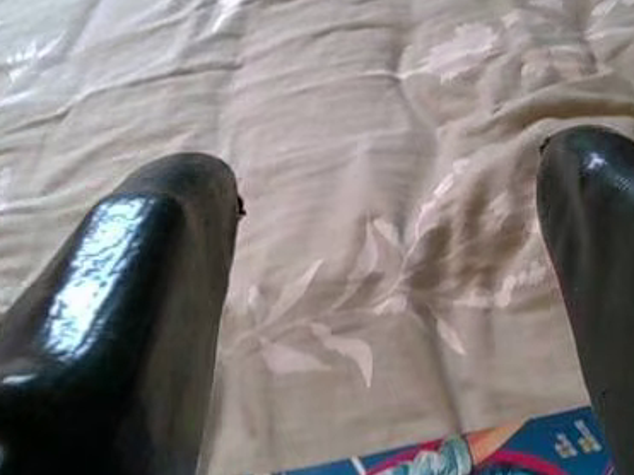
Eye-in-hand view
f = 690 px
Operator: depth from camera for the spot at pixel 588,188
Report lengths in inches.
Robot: Maybe 3.2 in.
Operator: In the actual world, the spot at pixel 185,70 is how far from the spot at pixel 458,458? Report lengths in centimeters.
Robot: About 39.5 cm apart.
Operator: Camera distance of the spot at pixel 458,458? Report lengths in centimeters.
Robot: It's about 30.7 cm away.
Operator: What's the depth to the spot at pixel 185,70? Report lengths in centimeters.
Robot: Approximately 57.1 cm.
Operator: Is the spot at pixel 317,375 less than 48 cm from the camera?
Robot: Yes
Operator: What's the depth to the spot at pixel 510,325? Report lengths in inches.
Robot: 13.7 in, roughly.
